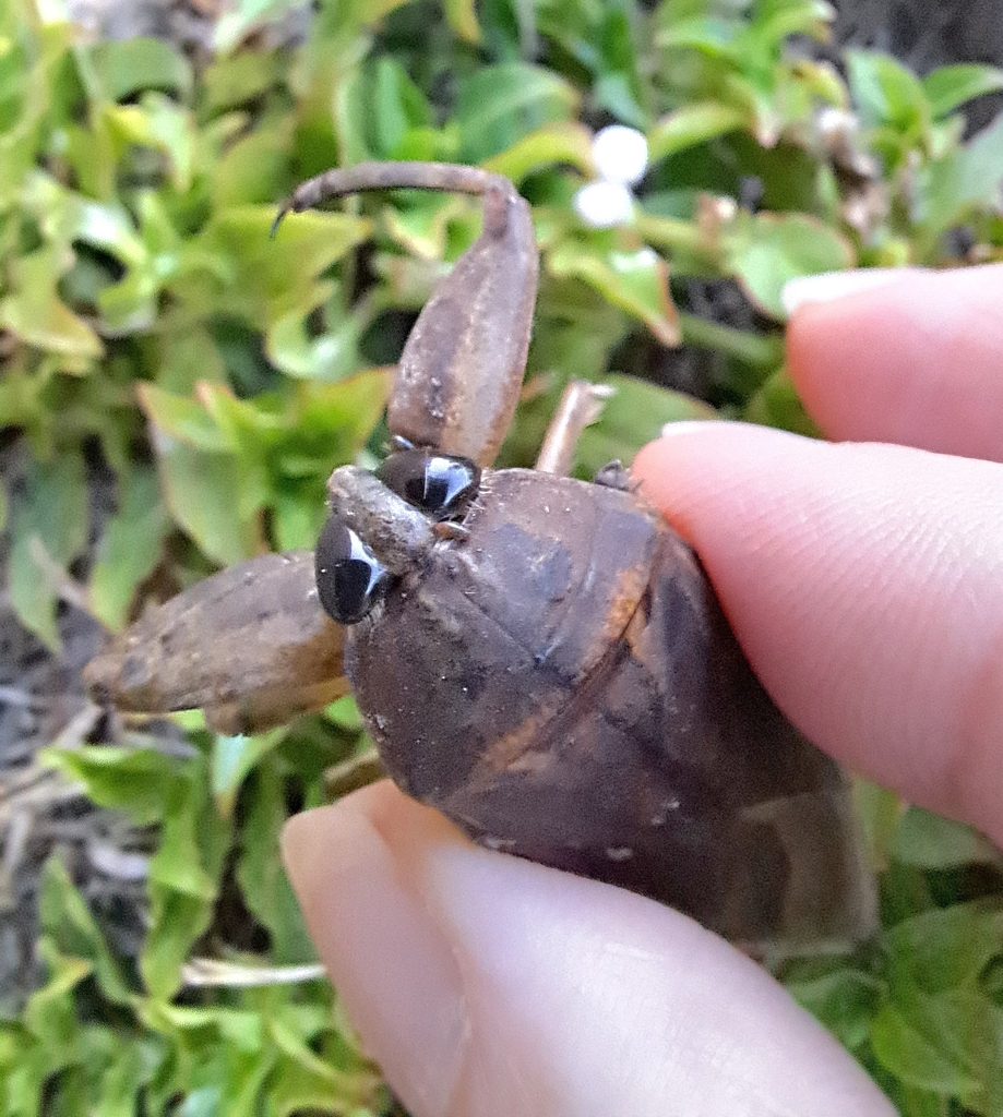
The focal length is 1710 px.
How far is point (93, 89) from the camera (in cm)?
16.7
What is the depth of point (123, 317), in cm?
16.4
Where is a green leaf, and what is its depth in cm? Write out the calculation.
Position in the image: (182, 880)
Edge pixels: (160, 996), (202, 761)
Span in pixels = √((202 − 160)² + (996 − 761)²) = 239 px
Physical span ≈ 2.3 cm
Distance from the camera = focal length × physical span ÷ span in pixels = 1710 × 2.3 ÷ 239 = 16.5 cm
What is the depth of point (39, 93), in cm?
16.4
